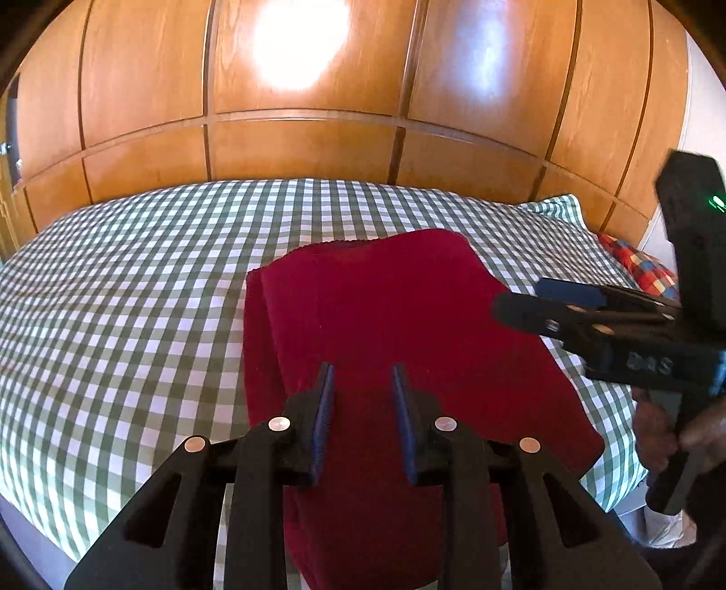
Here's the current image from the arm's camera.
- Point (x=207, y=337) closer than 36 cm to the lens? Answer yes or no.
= yes
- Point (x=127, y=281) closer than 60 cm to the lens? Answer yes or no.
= yes
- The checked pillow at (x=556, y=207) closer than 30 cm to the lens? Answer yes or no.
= no
